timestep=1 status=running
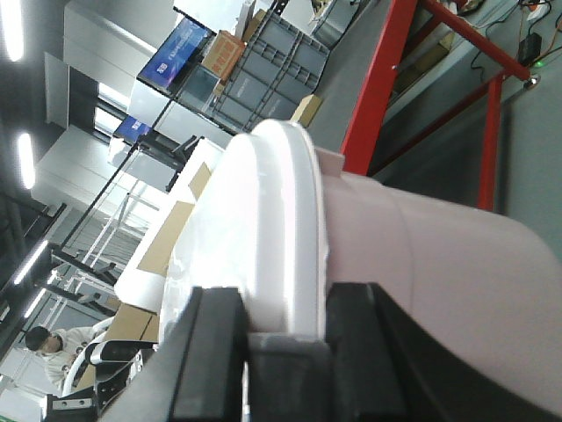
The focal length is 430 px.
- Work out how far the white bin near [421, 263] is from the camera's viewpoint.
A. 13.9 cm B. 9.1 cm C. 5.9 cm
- A. 13.9 cm
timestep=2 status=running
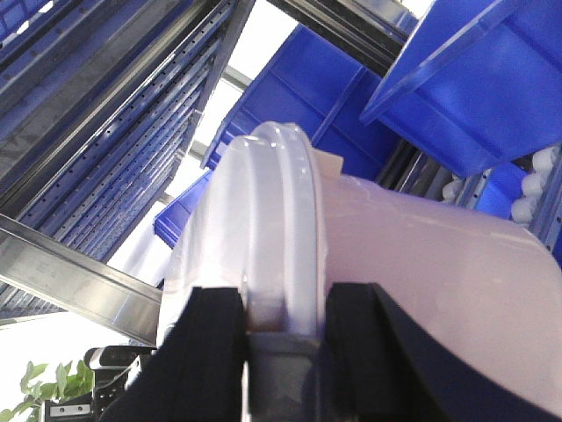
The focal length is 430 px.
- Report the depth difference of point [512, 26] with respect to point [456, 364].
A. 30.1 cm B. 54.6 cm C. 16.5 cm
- A. 30.1 cm
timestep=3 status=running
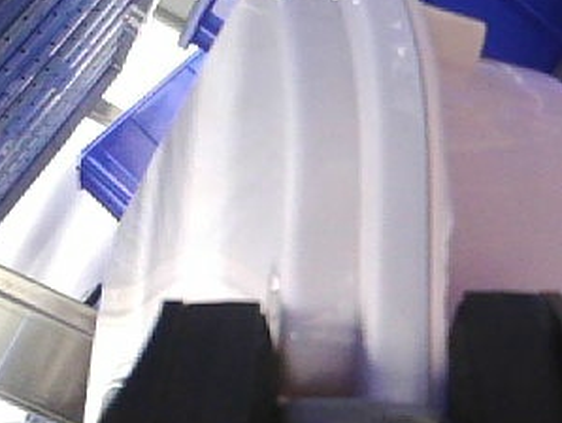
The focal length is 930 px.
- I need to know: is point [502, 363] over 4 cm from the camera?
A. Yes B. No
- A. Yes
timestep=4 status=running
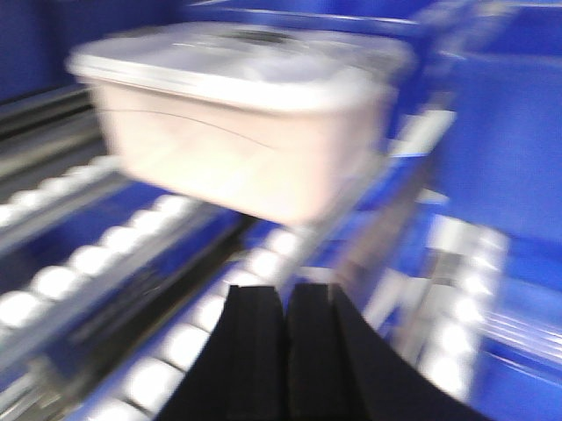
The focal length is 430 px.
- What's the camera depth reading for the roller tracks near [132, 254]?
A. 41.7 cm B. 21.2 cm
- A. 41.7 cm
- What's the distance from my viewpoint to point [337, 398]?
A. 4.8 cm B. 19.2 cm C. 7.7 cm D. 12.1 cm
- C. 7.7 cm
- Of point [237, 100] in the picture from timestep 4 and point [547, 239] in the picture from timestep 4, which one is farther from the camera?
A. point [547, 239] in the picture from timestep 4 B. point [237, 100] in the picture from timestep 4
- A. point [547, 239] in the picture from timestep 4
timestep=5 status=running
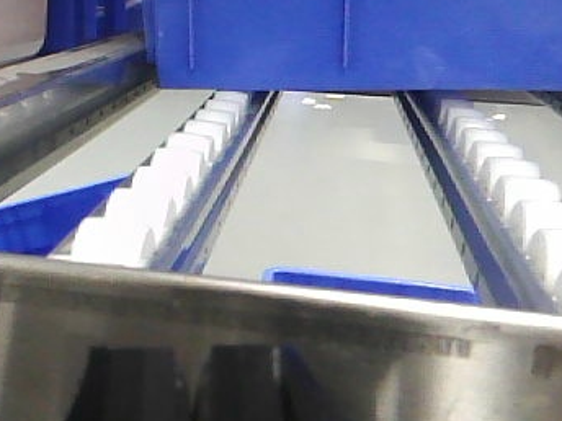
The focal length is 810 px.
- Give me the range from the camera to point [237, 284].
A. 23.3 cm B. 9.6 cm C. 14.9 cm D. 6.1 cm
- C. 14.9 cm
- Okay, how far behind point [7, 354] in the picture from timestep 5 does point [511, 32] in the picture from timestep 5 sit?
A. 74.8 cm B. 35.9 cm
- B. 35.9 cm
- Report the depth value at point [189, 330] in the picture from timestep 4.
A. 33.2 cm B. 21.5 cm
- A. 33.2 cm
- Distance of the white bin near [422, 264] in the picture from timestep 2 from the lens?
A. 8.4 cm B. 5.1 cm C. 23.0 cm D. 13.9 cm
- D. 13.9 cm
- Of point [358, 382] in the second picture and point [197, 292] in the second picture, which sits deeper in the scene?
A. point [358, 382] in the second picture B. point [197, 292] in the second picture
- B. point [197, 292] in the second picture
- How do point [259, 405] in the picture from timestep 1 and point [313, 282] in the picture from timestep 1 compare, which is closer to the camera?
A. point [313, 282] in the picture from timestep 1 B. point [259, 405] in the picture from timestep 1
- B. point [259, 405] in the picture from timestep 1
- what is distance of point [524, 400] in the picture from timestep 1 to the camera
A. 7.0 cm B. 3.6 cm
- A. 7.0 cm
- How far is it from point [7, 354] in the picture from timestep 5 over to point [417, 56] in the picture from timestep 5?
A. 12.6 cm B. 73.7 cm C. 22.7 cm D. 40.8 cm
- D. 40.8 cm
